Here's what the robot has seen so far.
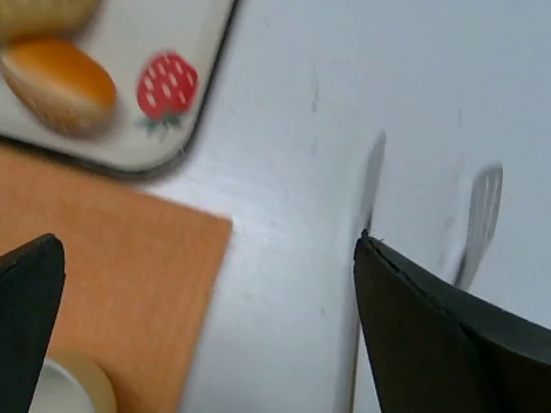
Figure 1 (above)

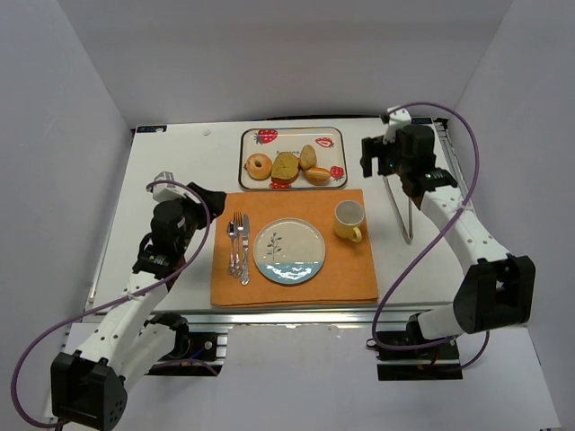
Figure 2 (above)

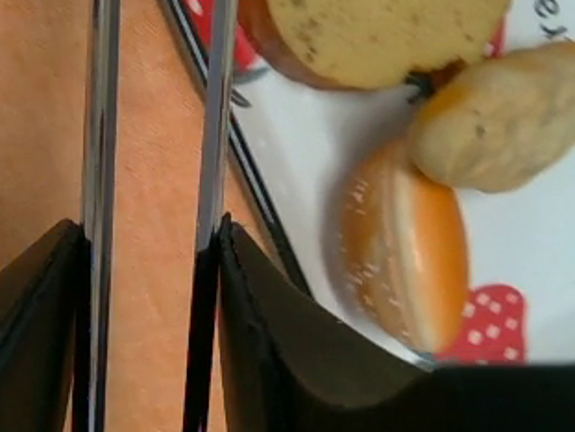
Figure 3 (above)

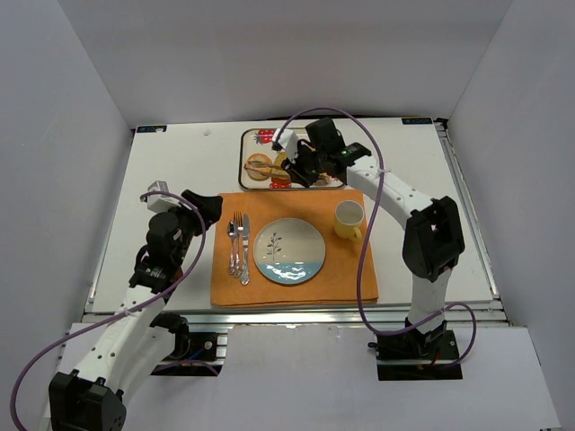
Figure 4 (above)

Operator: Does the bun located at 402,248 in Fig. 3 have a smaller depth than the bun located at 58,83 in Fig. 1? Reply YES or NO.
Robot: YES
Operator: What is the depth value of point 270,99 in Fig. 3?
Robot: 11.9 in
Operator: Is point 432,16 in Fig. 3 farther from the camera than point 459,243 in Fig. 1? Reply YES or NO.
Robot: NO
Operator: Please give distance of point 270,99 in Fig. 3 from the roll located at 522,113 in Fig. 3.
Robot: 3.8 in
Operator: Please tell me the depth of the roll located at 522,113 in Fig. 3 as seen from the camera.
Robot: 10.4 in
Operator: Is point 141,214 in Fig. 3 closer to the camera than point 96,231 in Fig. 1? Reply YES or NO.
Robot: YES
